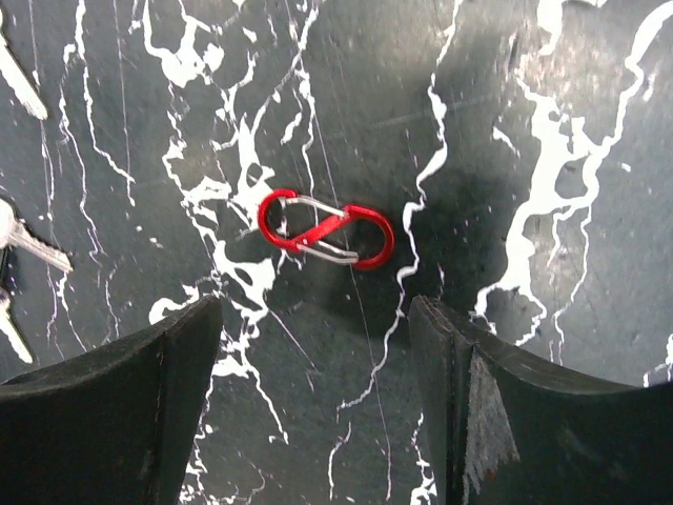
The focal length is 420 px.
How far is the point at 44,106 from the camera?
6.44 inches

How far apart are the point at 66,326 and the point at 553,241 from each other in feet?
0.745

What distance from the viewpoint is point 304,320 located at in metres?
0.171

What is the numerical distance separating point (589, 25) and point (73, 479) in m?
0.155

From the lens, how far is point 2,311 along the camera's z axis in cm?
21.6

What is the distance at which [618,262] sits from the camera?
0.431ft

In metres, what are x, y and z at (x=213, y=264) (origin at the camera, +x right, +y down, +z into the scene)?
(-0.051, 0.003, 0.172)

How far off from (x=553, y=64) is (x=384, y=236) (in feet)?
0.237

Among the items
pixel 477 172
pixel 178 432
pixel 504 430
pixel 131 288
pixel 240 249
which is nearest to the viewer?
pixel 504 430

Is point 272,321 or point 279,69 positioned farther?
point 272,321

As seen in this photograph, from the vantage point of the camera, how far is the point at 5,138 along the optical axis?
0.176 meters

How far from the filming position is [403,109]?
0.430 ft

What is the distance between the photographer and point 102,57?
15.1 centimetres

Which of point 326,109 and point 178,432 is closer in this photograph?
point 178,432

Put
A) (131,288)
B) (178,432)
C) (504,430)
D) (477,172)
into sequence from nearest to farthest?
(504,430), (178,432), (477,172), (131,288)

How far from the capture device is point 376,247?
0.494 ft

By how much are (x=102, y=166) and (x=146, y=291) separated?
0.188 ft

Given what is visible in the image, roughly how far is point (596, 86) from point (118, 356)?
142 mm

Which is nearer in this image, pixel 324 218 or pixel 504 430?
pixel 504 430

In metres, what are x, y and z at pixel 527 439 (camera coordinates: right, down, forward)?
(0.031, 0.030, 0.067)

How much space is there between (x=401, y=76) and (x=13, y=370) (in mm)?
264

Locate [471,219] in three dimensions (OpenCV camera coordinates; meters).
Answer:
(0.045, -0.012, 0.138)

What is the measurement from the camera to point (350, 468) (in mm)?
196
